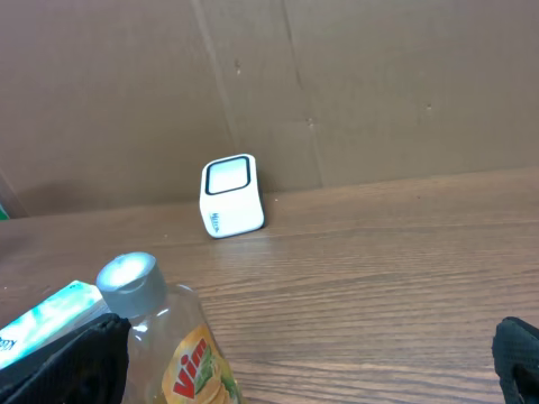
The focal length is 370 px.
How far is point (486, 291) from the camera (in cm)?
35.0
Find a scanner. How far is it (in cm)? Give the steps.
Position in the image: (231, 196)
Endpoints: (199, 201), (260, 191)
Apparent span = √((260 - 199)² + (201 - 191)²) = 62 px
Actual span ≈ 9.3 cm
Distance from the camera = focal length × actual span / apparent span = 370 × 9.3 / 62 = 55.5 cm
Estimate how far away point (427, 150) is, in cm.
59.1
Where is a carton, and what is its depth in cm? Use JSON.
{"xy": [33, 326], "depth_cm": 25.4}
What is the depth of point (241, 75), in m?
0.60
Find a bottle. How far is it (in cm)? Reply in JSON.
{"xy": [172, 343], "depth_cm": 20.5}
